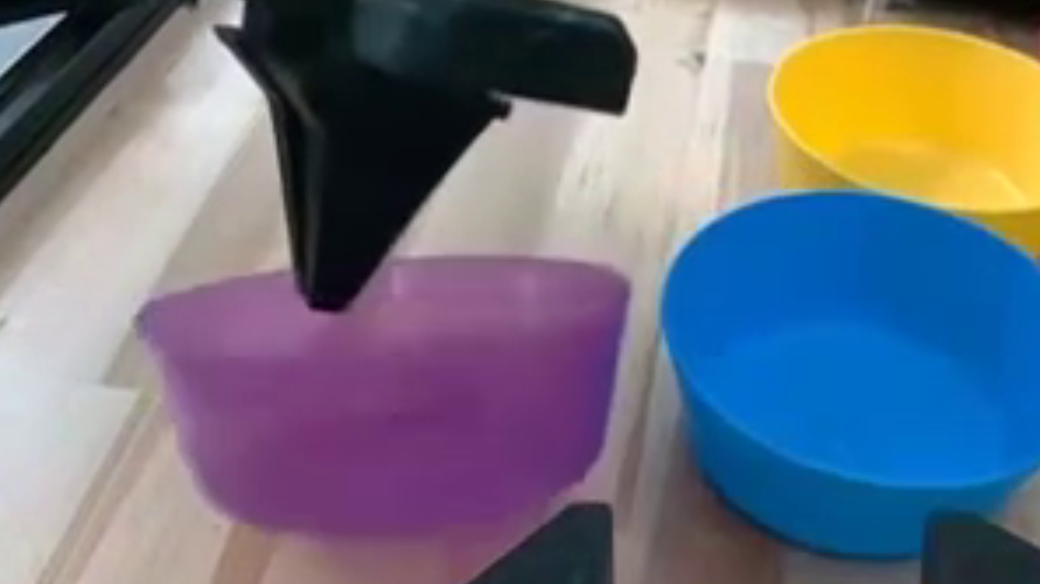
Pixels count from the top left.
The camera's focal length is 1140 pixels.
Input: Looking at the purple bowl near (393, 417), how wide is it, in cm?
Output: 7.2 cm.
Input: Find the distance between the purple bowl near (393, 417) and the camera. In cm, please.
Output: 28.3 cm.
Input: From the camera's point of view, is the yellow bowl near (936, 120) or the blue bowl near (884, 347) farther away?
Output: The yellow bowl.
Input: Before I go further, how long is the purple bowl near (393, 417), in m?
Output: 0.111 m.
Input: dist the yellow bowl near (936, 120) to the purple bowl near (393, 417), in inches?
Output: 10.4 in.
